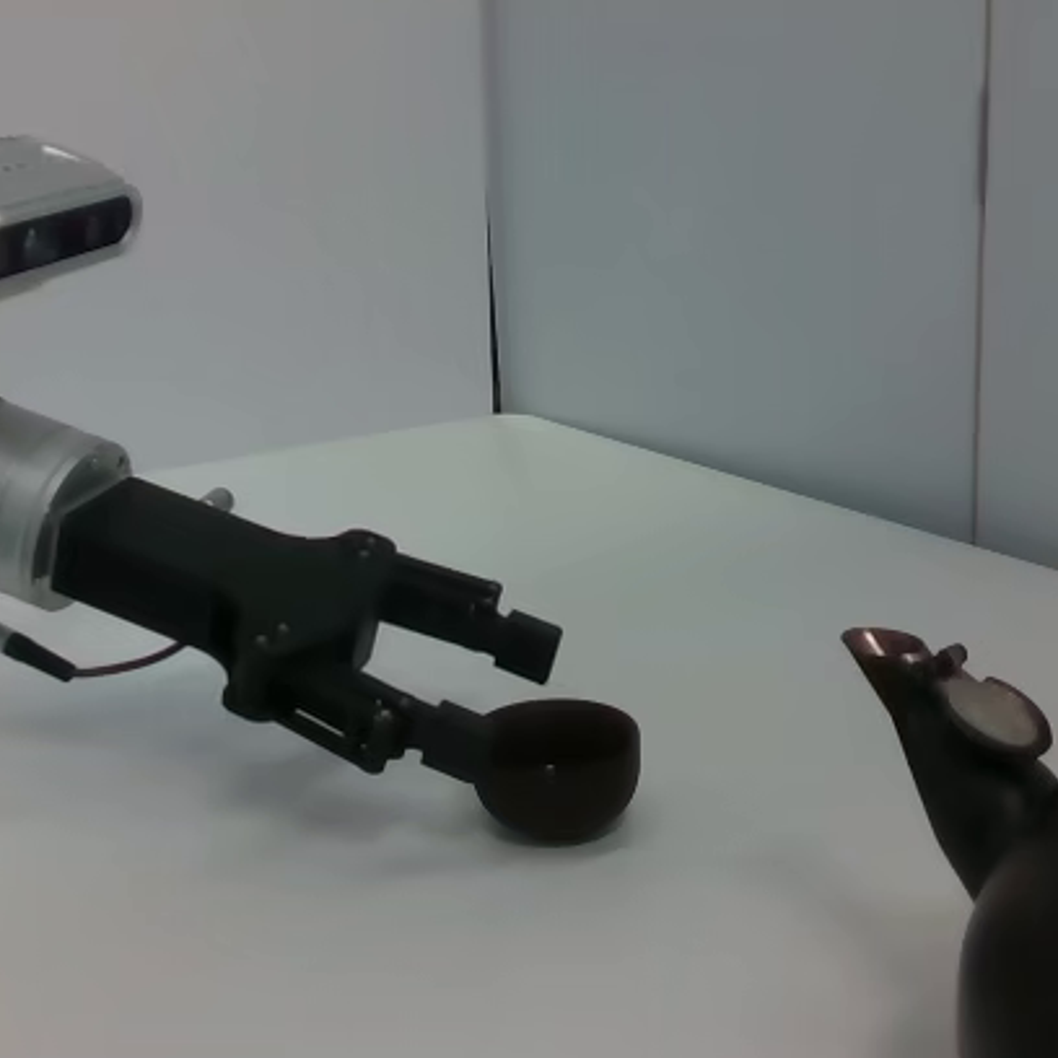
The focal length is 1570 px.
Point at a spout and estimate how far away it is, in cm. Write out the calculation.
Pixel: (973, 735)
Opposite edges: (908, 765), (1032, 706)
Apparent size = sqrt((1032 - 908)^2 + (765 - 706)^2) = 137 px
True size ≈ 2.9 cm
Distance from the camera = focal length * true size / apparent size = 1570 * 2.9 / 137 = 33.2 cm
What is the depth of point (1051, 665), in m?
0.57
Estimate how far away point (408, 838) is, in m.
0.46
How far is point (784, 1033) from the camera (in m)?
0.36
